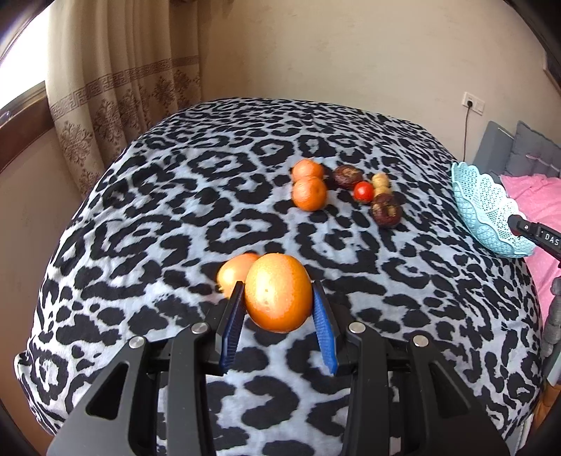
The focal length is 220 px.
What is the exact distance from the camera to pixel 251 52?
2.597ft

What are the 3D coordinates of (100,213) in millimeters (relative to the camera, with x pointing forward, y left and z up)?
(214, 235, 25)

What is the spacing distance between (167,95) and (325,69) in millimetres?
735

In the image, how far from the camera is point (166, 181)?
10.37 inches

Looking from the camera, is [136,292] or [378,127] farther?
[378,127]

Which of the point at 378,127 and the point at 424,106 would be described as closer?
the point at 378,127

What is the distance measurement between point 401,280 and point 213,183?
0.25m

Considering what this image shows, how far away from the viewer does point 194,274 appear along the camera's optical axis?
17.9 cm

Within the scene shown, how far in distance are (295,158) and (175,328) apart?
10.87 inches

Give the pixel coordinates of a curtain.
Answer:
[116,81]

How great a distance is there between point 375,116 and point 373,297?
0.54 m

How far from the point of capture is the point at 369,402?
0.131ft

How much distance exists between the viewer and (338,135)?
1.240 ft

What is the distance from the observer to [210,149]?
0.30m

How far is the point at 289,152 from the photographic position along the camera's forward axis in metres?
0.32

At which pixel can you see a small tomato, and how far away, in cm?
(364, 191), 24.8 cm

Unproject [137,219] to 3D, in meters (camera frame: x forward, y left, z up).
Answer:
(0.218, 0.167, 0.015)

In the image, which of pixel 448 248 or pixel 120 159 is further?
pixel 120 159

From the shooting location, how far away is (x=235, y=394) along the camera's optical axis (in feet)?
0.39
